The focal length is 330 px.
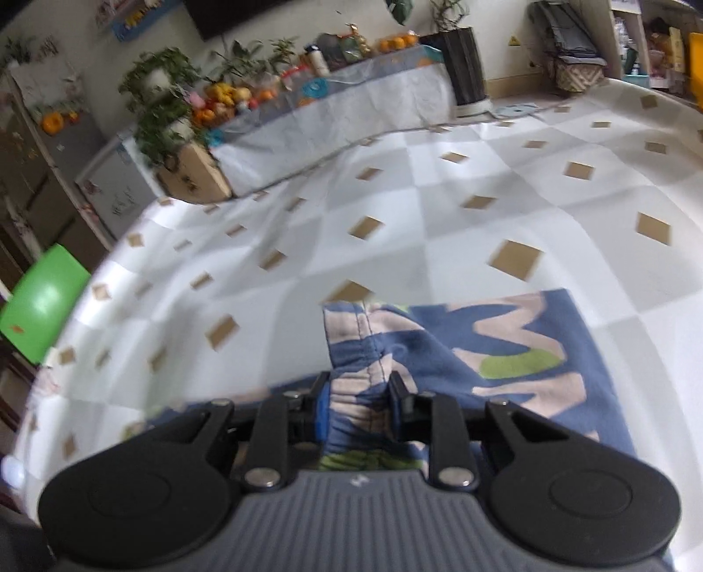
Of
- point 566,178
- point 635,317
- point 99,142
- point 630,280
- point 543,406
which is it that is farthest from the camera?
point 99,142

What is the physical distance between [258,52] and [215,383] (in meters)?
1.84

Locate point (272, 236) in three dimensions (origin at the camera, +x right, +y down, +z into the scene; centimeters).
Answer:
(-16.7, -12.8, 60.9)

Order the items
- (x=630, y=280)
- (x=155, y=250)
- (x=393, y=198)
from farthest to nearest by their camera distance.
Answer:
1. (x=155, y=250)
2. (x=393, y=198)
3. (x=630, y=280)

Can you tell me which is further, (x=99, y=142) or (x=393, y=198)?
(x=99, y=142)

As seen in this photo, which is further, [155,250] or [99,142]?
[99,142]

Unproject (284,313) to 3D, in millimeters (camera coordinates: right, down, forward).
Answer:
(-82, 12, 356)

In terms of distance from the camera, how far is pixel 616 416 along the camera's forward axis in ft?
0.40

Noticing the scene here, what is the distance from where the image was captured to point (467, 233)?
0.34 meters

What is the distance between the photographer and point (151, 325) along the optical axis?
1.687 feet

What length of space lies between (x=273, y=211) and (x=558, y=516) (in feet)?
2.50

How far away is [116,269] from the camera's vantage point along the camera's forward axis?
666mm

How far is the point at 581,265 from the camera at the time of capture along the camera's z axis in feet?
0.80

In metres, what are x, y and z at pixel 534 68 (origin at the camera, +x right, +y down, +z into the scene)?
(1.021, -1.368, 1.332)

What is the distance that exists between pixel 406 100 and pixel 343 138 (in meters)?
0.36

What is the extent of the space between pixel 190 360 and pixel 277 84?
1577 millimetres

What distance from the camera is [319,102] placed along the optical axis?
1.33m

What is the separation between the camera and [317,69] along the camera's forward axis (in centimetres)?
136.8

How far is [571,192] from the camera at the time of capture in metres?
0.35

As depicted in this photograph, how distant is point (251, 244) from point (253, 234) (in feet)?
0.17

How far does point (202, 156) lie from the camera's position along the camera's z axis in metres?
1.38

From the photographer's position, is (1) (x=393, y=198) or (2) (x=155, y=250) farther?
(2) (x=155, y=250)

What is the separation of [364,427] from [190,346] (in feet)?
1.14
